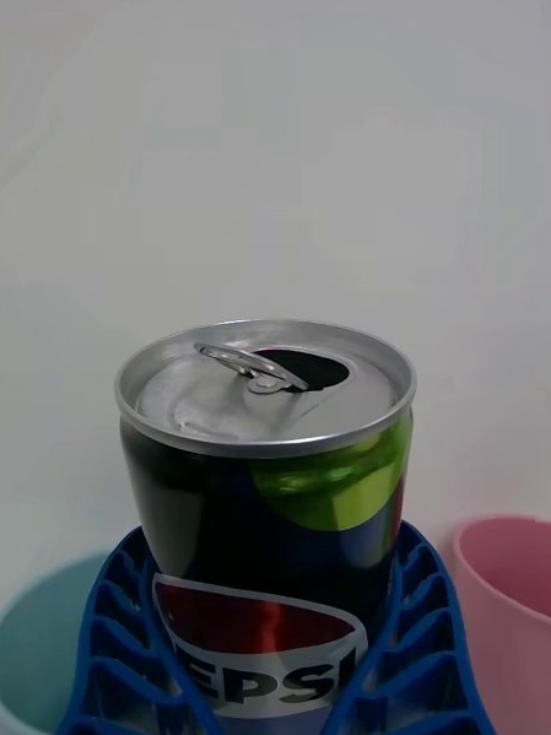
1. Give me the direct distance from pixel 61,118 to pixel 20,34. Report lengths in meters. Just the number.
0.058
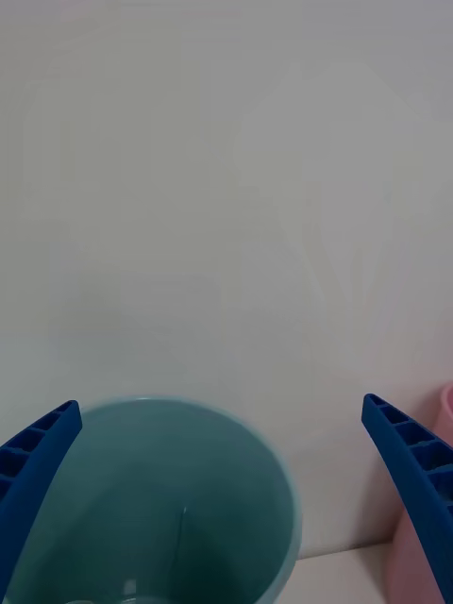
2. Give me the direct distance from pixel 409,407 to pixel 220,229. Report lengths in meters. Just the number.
0.256
